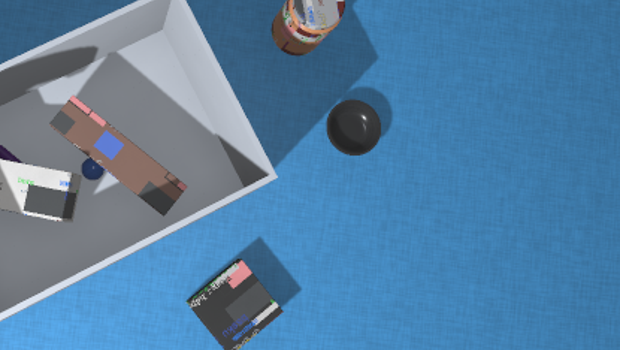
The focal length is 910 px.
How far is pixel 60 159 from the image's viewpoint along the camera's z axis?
116.9 cm

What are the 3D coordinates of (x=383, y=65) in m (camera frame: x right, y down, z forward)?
(0.101, -0.155, 1.296)

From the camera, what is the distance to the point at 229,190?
1.219 meters

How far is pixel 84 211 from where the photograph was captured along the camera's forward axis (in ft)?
3.834

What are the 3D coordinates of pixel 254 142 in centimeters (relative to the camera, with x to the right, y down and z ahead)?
(-6.5, -3.8, 106.4)

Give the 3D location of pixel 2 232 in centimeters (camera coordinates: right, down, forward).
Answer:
(-39.8, 7.5, 114.0)

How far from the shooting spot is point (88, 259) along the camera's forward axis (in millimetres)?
1163

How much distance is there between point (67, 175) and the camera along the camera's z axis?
1.076 m

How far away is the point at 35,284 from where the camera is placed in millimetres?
1142

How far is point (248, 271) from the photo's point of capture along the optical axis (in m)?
1.180

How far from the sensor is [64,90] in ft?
3.875

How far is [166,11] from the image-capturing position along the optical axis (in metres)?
1.138
